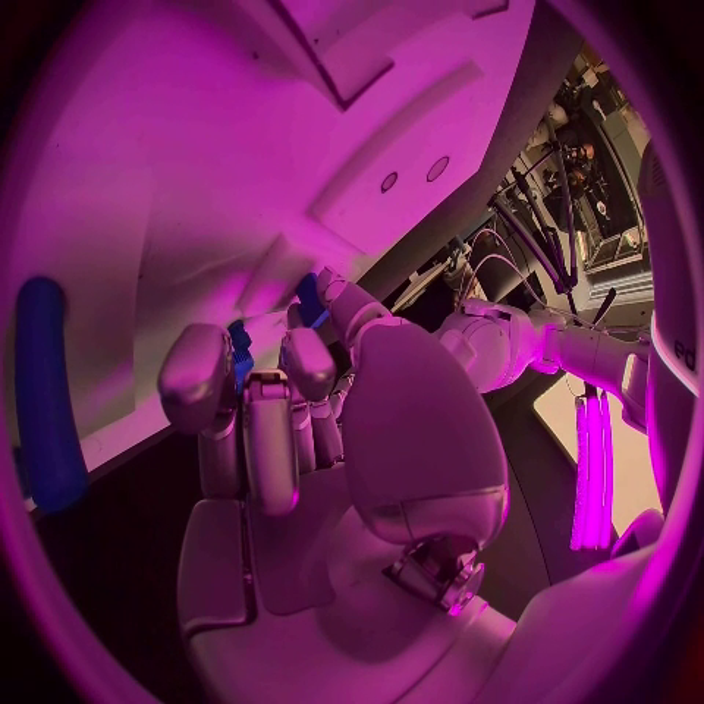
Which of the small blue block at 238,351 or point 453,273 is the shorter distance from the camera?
small blue block at 238,351
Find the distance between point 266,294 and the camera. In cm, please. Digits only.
11.2
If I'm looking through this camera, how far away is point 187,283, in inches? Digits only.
2.7
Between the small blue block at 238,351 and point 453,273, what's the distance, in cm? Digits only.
152.2
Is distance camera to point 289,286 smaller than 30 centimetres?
yes
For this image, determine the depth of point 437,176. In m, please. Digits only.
0.119
